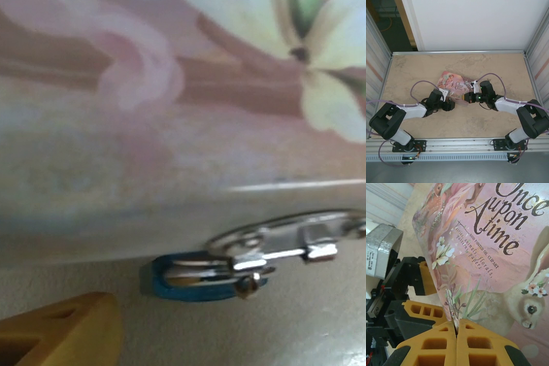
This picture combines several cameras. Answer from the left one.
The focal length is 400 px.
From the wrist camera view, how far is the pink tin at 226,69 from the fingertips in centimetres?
~7.1cm.
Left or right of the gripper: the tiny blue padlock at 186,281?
Left.
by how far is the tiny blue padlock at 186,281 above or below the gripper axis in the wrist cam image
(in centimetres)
Up by 0.9cm.
